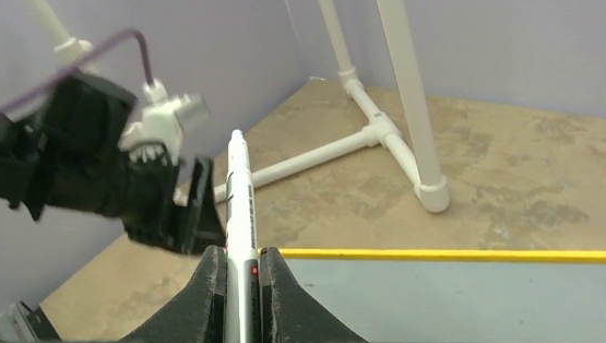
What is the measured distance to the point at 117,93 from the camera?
376mm

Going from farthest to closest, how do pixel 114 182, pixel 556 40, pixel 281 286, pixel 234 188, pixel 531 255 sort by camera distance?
pixel 556 40
pixel 114 182
pixel 531 255
pixel 234 188
pixel 281 286

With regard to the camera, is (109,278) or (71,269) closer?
(109,278)

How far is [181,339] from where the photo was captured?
0.249 ft

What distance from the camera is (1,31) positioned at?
2.101ft

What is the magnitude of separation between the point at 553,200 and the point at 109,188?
50.3cm

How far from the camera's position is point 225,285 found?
0.117 metres

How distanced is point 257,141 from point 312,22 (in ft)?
0.868

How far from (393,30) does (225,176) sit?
0.457 metres

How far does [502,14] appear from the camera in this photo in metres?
0.699

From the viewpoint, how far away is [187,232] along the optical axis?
44.3 cm

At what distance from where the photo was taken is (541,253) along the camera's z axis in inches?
10.98

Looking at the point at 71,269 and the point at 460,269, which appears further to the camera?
the point at 71,269

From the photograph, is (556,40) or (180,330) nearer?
(180,330)

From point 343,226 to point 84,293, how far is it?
426 mm

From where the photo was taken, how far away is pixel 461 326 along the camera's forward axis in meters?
0.314

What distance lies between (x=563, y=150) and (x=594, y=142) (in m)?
0.036

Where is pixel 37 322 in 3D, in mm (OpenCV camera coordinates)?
(-423, 240, 695)

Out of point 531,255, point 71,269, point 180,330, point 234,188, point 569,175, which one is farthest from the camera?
point 71,269

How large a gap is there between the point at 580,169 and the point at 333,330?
63.1 centimetres

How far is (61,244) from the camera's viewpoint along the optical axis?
0.772 meters

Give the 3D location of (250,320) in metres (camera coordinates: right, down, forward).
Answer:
(-0.013, 0.037, 0.114)

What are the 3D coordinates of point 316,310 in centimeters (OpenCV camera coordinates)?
(0.2, 2.8, 9.4)
